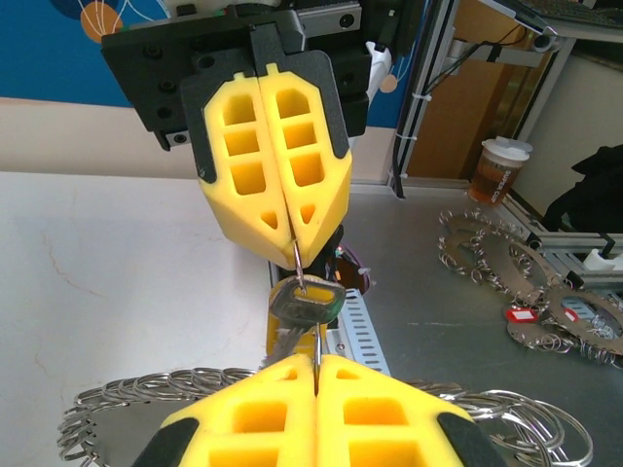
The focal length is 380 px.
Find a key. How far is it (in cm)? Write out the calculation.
Pixel: (299, 310)
Edge pixels: (272, 290), (306, 331)
Span in the image = √((306 - 272)² + (331 - 290)²) = 53 px
Actual span ≈ 1.8 cm
Distance = focal length · actual span / span in the image = 380 · 1.8 / 53 = 12.9 cm
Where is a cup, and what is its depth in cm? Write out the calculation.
Pixel: (504, 156)
Edge pixels: (490, 205), (509, 139)
Span in the image = √((509 - 490)² + (205 - 139)²) = 69 px
Actual span ≈ 14.3 cm
Distance = focal length · actual span / span in the image = 380 · 14.3 / 69 = 78.8 cm
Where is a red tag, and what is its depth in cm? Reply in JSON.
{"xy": [516, 315], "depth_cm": 56.3}
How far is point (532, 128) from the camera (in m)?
2.527
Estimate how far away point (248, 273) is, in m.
0.565
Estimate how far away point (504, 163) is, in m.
0.782
